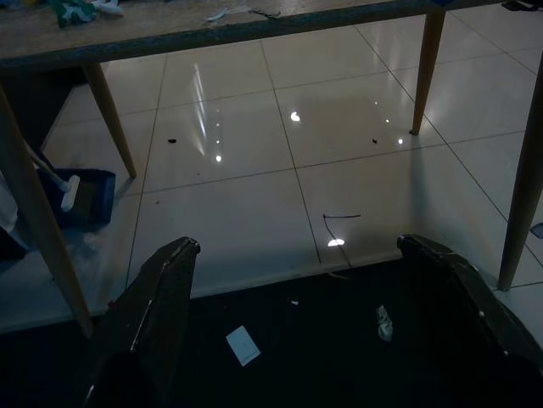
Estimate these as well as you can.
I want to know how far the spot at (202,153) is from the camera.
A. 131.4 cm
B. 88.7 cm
A. 131.4 cm
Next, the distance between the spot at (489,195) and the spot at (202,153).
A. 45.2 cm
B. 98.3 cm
B. 98.3 cm
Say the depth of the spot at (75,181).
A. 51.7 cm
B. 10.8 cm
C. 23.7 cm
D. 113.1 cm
D. 113.1 cm
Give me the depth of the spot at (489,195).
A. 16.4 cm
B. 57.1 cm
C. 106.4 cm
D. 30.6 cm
C. 106.4 cm
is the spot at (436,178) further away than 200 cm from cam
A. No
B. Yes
A. No
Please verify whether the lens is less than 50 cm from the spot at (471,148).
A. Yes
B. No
B. No
